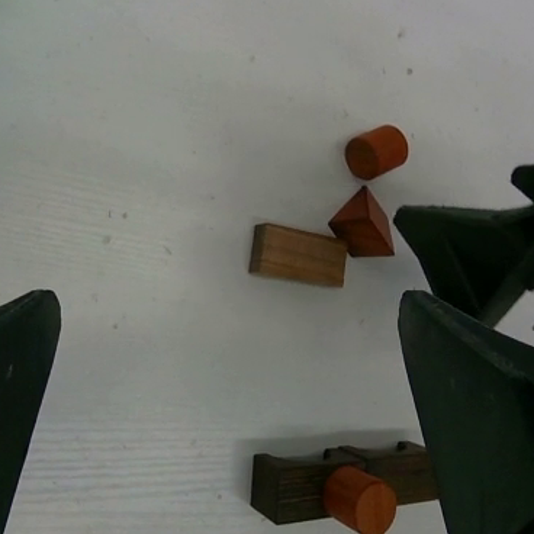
Prompt: To bring the orange cylinder near <363, 501> to the middle of the view, should the image content be dragged left or right?
Response: left

Prompt: A puck slides from the orange cylinder near <363, 501> horizontally toward the left border of the image. Will it go over the image's central vertical line?
Response: yes

